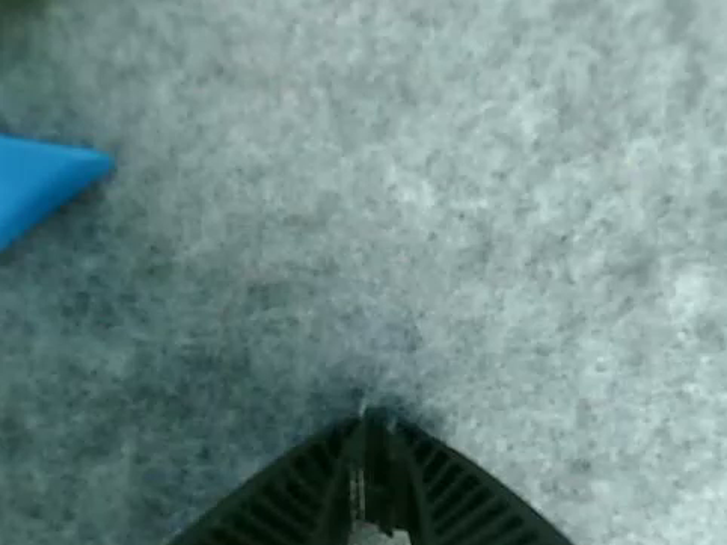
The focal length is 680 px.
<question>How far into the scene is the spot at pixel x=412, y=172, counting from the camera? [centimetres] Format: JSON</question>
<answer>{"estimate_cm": 11.4}</answer>
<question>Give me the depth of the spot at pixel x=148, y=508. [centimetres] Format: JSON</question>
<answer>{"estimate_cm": 12.0}</answer>
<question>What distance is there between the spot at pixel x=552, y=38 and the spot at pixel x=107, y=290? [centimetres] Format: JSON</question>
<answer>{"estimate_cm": 8.5}</answer>
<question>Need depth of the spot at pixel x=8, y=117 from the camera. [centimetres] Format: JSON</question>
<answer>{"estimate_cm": 12.0}</answer>
